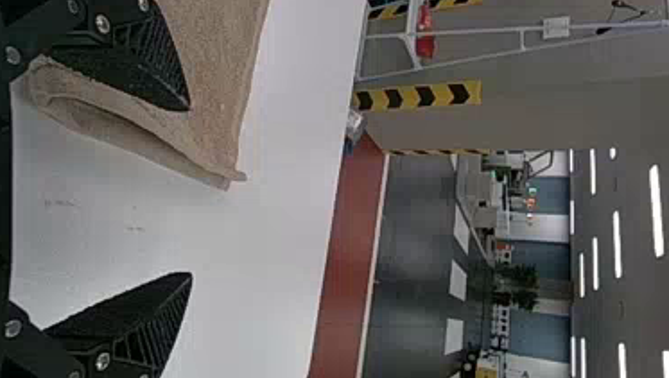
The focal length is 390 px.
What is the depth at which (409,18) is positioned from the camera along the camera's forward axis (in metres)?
2.028

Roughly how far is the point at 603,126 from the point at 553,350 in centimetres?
1291.8

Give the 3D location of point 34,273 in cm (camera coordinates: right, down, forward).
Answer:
(-15.3, 4.3, 19.8)

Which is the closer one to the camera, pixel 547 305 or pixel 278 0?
pixel 278 0

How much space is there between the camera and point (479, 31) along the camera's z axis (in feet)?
6.098

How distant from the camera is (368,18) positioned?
8.361 ft

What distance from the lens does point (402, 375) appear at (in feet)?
12.684

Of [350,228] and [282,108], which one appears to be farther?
[350,228]

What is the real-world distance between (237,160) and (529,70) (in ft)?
6.888

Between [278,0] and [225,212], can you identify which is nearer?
[225,212]

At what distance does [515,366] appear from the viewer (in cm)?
1272.5

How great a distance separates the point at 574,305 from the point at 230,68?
14107mm

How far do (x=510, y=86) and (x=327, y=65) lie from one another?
1858mm

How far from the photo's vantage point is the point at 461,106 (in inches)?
88.32

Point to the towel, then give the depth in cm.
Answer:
(212,58), 30.0 cm

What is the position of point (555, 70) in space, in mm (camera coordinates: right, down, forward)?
(1121, -602, 1958)

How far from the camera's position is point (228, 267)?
329 millimetres

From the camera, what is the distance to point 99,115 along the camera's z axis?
223 millimetres
